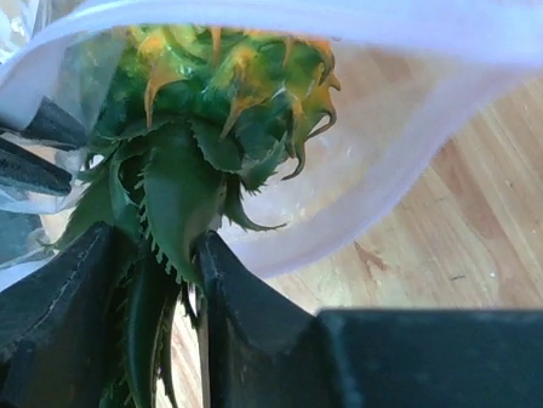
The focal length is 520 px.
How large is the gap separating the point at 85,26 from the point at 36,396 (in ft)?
0.197

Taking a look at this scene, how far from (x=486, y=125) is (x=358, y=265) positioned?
10.5cm

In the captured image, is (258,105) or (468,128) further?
(468,128)

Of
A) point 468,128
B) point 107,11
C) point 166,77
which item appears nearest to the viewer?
point 107,11

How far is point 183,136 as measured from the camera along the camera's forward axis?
0.410ft

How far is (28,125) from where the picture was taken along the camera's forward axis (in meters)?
0.096

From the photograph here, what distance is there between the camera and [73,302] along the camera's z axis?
92mm

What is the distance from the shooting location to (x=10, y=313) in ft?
0.258

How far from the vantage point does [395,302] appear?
322mm

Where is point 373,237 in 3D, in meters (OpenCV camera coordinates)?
(0.058, 0.019, 0.323)

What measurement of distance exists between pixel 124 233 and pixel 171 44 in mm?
46

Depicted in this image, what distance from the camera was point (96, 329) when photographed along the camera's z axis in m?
0.115

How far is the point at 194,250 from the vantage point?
0.125 m

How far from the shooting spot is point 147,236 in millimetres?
119

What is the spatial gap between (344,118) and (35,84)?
0.808ft

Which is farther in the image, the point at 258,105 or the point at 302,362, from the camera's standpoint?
the point at 258,105

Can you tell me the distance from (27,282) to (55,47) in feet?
0.147

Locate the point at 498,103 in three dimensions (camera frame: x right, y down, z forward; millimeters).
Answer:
(120, -55, 305)

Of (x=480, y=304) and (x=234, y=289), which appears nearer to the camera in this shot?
(x=234, y=289)

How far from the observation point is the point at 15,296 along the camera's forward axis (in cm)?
8.6

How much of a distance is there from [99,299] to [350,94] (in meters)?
0.238

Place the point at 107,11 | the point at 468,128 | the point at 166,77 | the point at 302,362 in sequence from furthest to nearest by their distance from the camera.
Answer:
the point at 468,128 → the point at 166,77 → the point at 107,11 → the point at 302,362

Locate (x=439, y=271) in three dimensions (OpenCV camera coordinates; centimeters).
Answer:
(9.2, 3.7, 31.7)
